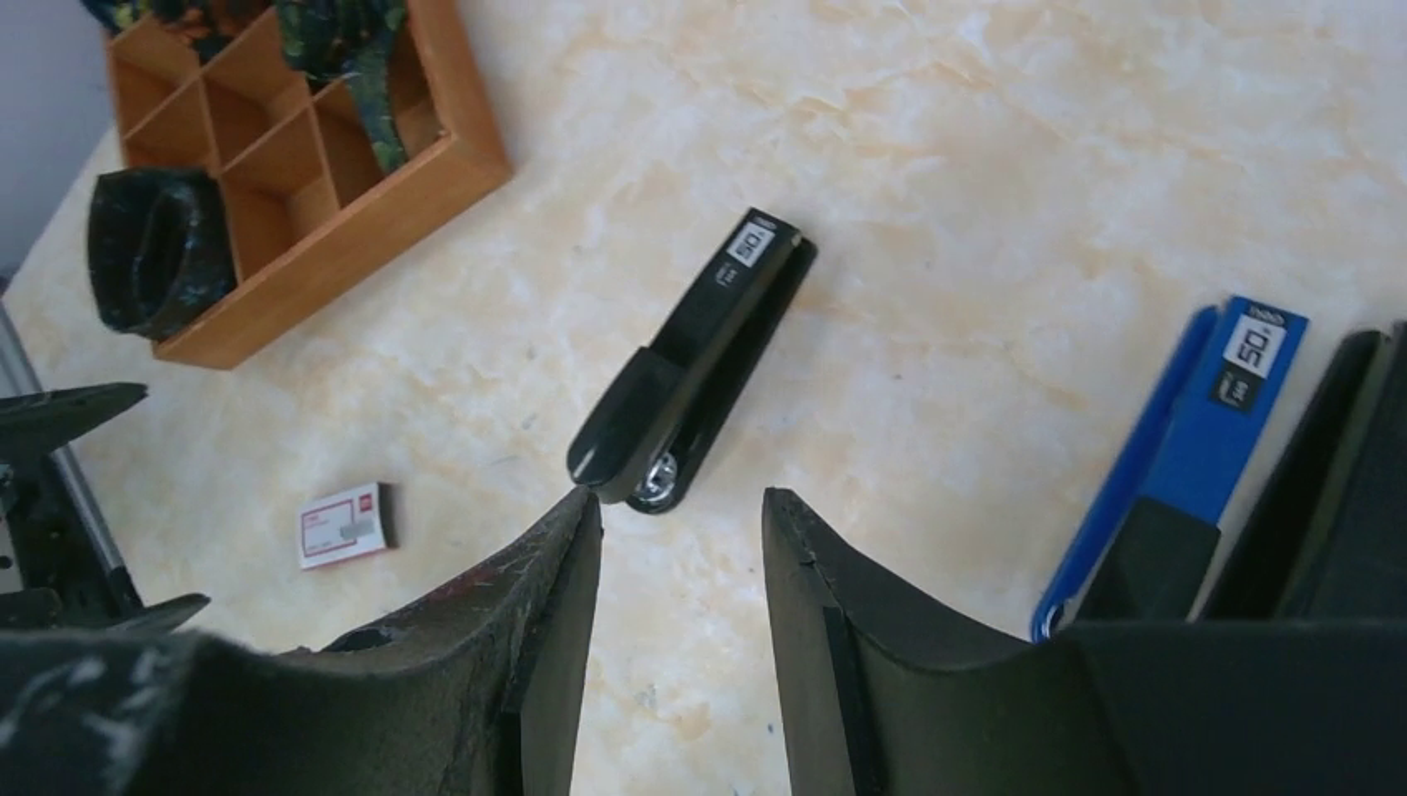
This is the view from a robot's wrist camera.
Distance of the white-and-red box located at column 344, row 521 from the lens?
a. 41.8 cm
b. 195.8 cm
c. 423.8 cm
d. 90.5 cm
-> a
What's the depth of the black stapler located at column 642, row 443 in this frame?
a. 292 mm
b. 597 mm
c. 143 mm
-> a
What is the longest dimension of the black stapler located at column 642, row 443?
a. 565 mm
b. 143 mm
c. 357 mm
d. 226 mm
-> b
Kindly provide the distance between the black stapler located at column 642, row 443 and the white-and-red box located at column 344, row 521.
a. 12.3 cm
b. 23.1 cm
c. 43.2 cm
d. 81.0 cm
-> b
